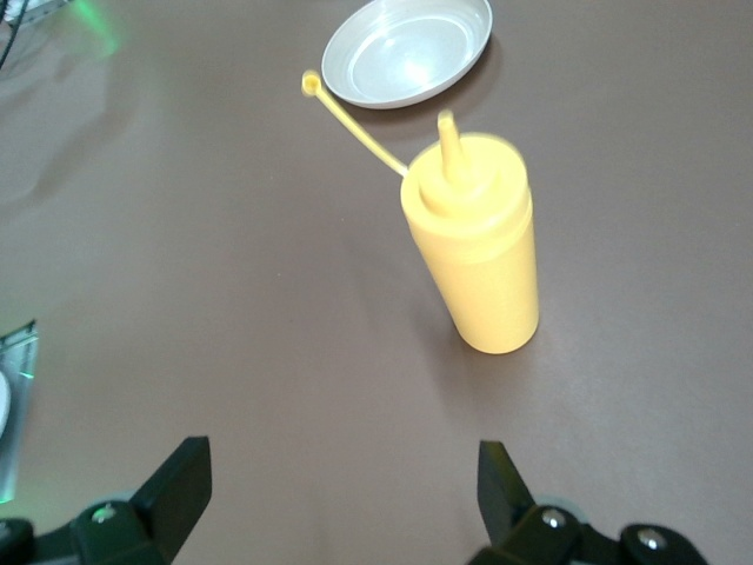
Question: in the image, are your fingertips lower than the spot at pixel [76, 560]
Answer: No.

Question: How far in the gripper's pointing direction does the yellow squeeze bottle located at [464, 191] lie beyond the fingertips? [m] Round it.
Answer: About 0.05 m.

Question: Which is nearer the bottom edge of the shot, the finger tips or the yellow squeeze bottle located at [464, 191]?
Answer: The finger tips.

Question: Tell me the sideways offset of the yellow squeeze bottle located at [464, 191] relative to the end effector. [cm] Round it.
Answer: Right by 5 cm.

